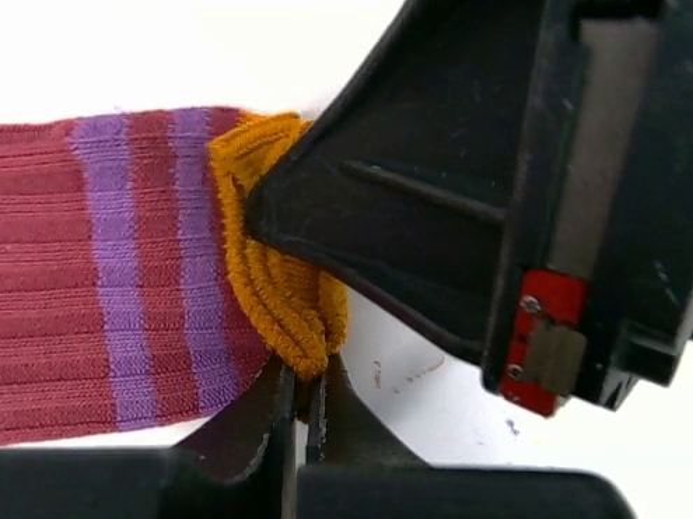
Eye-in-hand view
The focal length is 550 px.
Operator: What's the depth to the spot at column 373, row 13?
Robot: The scene depth at the spot at column 373, row 13 is 0.157 m.
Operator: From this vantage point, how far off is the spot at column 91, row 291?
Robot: The scene depth at the spot at column 91, row 291 is 0.140 m.
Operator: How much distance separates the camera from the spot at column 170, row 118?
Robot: Seen from the camera, the spot at column 170, row 118 lies at a depth of 0.140 m.
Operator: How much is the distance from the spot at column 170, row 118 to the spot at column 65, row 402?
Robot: From the spot at column 170, row 118 to the spot at column 65, row 402 it is 0.078 m.
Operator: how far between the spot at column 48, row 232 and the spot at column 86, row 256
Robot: Between the spot at column 48, row 232 and the spot at column 86, row 256, the distance is 0.011 m.
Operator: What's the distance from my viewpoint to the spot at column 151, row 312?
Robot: The distance from the camera to the spot at column 151, row 312 is 0.142 m.
